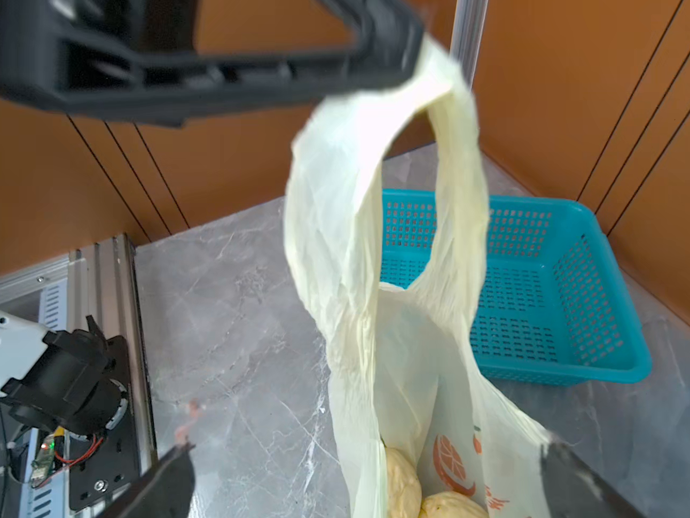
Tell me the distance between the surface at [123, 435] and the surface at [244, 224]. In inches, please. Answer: 14.2 inches
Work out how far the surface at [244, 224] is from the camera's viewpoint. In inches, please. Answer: 27.2 inches
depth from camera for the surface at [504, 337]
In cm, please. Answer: 50.5 centimeters
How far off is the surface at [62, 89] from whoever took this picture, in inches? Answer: 3.2 inches
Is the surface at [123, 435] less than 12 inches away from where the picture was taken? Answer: nope
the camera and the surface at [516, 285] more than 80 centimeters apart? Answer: nope
